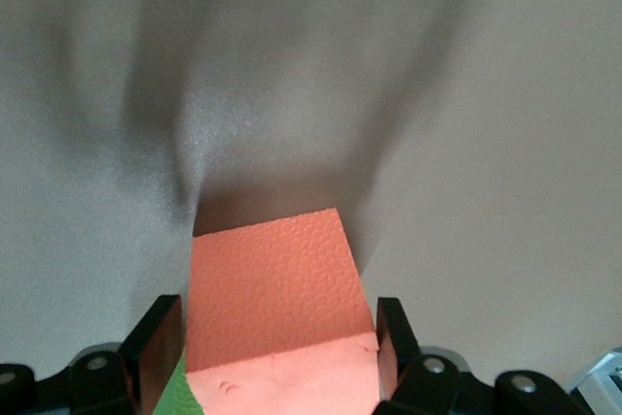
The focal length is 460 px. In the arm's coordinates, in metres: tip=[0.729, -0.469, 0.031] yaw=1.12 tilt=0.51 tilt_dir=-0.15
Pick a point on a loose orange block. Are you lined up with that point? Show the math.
Loose orange block: pixel (269, 281)
Going straight down, the gripper lands at: (279, 329)
Offset right in the picture ≈ -0.001 m
Offset up in the picture ≈ 0.025 m
Picture right, in the arm's axes = (cos(yaw), sin(yaw)) = (cos(1.12), sin(1.12)) = (0.436, 0.900)
Picture up, in the arm's axes = (-sin(yaw), cos(yaw)) = (-0.900, 0.436)
Move = offset right * picture right + offset up * picture up = -0.001 * (0.436, 0.900) + 0.025 * (-0.900, 0.436) = (-0.023, 0.010) m
Target = tip + move = (0.729, -0.469) + (-0.023, 0.010) = (0.706, -0.459) m
Length of the move = sqrt((-0.023)^2 + 0.010^2) = 0.025 m
Lined up (within 0.02 m)? 0.025 >= 0.02, so no
